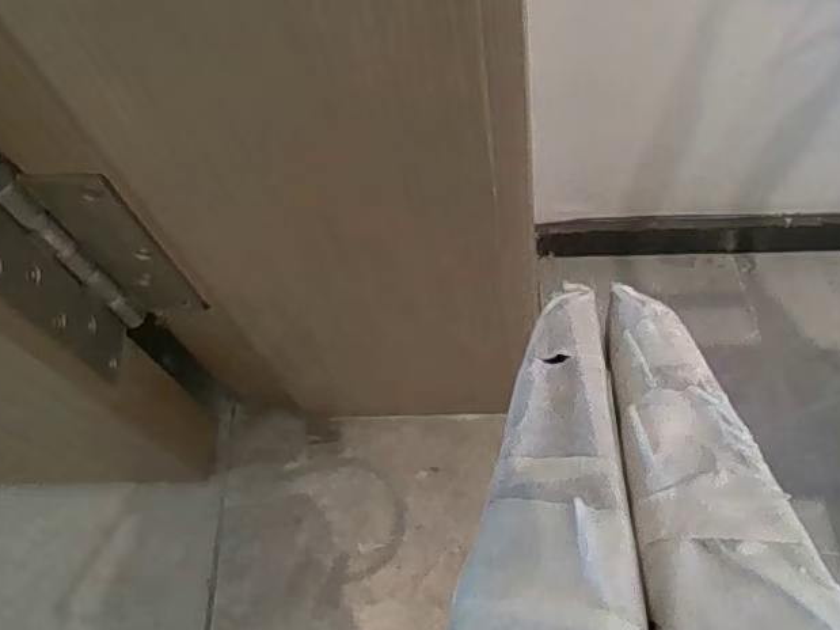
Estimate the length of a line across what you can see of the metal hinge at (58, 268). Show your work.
Actual size ≈ 7.7 cm
Edge pixels: (13, 306), (129, 210)
Apparent size = √((129 - 13)² + (306 - 210)²) = 151 px
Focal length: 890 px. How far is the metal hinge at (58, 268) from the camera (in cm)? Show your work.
Depth = focal length · actual size / apparent size = 890 · 7.7 / 151 = 45.4 cm
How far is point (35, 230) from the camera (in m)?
0.463
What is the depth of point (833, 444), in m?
0.723
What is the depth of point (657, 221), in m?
0.767
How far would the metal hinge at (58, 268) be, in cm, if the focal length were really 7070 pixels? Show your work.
Depth = focal length · actual size / apparent size = 7070 · 7.7 / 151 = 360.5 cm
